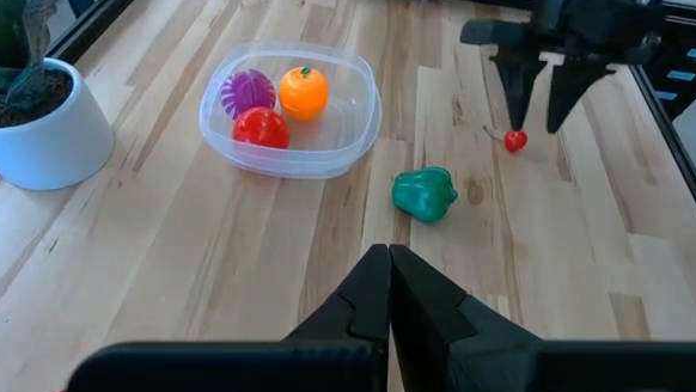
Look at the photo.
how far away is point [556, 177] from the camera in this shot
Use centimetres. Return JSON.
Answer:
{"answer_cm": 41.1}
how far away is point [352, 65] from the camera in this shot
Use centimetres. Return JSON.
Answer:
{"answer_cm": 47.8}
how far away is point [655, 56] from the camera in this shot
Use centimetres. Return JSON.
Answer:
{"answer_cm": 65.6}
how far away is point [626, 98] from the camera in this shot
Use centimetres. Return JSON.
Answer:
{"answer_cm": 51.1}
how far away is point [187, 147] from the camera in this shot
Use centimetres. Return JSON.
Answer:
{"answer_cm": 39.7}
how far away is point [234, 203] from the camera in this shot
Use centimetres. Return JSON.
Answer:
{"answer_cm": 36.5}
the depth at point [537, 98]? Use centimetres. Return JSON.
Answer:
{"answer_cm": 49.1}
So how far is point [626, 98] from point [234, 203]? Use centimetres. Return JSON.
Answer:
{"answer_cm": 52.4}
